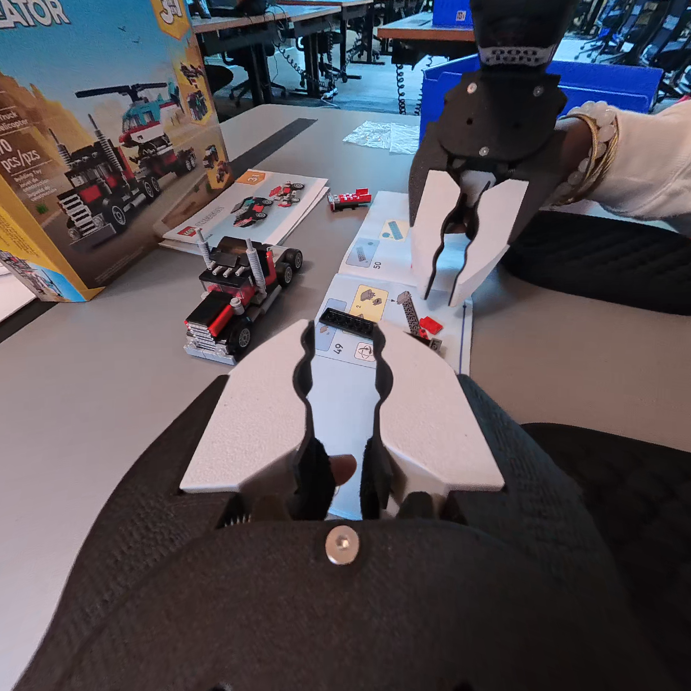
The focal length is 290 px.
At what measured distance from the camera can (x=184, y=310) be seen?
0.25 m

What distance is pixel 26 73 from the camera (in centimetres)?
19.1

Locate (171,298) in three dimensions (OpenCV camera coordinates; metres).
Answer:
(-0.158, -0.043, 0.264)

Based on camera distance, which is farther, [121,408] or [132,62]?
[132,62]

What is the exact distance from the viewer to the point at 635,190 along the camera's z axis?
0.772ft

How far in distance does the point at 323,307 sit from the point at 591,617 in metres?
0.23

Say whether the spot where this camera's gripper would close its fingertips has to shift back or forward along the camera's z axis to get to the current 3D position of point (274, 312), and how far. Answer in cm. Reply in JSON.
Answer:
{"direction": "forward", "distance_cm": 10.9}

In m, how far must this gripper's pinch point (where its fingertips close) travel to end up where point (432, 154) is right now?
0.16

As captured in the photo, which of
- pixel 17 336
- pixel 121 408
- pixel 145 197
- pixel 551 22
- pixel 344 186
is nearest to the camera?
pixel 551 22

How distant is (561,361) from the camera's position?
21.7cm

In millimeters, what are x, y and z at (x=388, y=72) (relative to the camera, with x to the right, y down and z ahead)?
(639, -4097, 4345)

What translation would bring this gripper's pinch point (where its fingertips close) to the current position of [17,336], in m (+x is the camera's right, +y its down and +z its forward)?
(-0.265, 0.002, 0.091)

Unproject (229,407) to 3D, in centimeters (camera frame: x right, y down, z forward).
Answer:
(-3.3, 1.7, 8.2)

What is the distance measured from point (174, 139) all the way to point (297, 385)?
356mm

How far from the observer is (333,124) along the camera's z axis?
60.0cm

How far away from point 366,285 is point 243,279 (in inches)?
4.45

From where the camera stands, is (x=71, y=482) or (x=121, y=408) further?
(x=121, y=408)

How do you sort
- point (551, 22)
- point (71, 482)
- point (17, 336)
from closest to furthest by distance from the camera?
1. point (551, 22)
2. point (71, 482)
3. point (17, 336)

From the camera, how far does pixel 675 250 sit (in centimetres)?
27.4

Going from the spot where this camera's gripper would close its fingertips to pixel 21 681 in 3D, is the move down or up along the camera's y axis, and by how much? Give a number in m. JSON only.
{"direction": "down", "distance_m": 0.055}

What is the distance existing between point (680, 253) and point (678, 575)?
291 millimetres

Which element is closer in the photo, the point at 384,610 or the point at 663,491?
the point at 384,610

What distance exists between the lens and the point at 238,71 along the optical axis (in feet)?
11.34

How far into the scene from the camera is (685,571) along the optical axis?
12.2 centimetres

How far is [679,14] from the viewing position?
8.670 feet

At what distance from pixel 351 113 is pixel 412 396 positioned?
2.589ft

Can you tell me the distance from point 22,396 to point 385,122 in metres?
0.71
